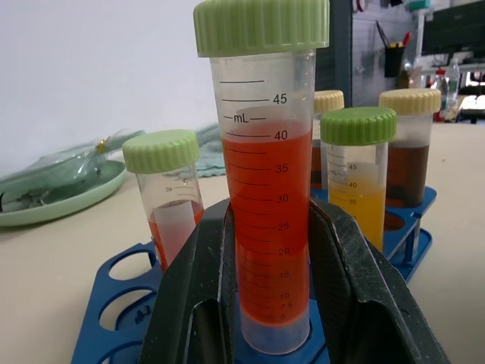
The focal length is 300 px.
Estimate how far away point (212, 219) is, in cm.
8.5
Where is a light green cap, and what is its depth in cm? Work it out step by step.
Location: (159, 152)
Endpoints: (125, 159), (197, 144)
Size in pixels = √((197 − 125)² + (159 − 144)²) = 74 px
True size ≈ 3.3 cm
Depth = focal length × true size / size in pixels = 300 × 3.3 / 74 = 13.4 cm
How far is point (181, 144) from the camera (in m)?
0.130
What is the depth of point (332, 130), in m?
0.138
